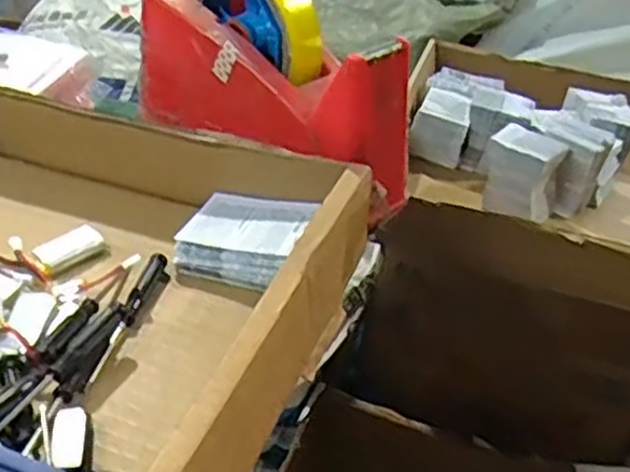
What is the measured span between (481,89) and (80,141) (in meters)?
0.507

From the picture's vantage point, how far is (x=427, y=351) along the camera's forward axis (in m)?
0.832

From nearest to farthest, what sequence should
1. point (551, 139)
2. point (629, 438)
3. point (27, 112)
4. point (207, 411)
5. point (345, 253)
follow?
point (207, 411)
point (345, 253)
point (27, 112)
point (551, 139)
point (629, 438)

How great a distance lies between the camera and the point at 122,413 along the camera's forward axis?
334 mm

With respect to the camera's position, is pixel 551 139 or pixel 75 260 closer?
pixel 75 260

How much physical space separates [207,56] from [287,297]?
196mm

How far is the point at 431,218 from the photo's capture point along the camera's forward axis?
0.633 meters

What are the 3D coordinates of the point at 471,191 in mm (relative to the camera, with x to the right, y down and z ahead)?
(158, -45, 781)

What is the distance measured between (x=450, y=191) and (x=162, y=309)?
17.98 inches

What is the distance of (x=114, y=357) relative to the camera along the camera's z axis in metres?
0.356

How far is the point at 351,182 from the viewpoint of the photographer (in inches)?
15.33

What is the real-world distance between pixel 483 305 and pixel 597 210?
5.69 inches

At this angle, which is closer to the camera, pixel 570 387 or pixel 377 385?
pixel 570 387

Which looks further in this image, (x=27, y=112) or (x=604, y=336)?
(x=604, y=336)

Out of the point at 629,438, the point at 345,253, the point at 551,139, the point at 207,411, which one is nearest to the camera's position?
the point at 207,411

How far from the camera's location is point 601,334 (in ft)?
2.421

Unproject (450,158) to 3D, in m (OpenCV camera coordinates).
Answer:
(0.141, -0.080, 0.802)

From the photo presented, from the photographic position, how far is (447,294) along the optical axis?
0.779 m

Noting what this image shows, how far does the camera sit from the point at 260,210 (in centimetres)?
42.3

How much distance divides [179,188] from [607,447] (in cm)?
59.4

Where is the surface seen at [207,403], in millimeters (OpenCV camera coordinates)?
(-38, 59, 270)

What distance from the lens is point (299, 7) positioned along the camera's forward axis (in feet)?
1.388

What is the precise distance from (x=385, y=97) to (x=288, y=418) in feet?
1.638
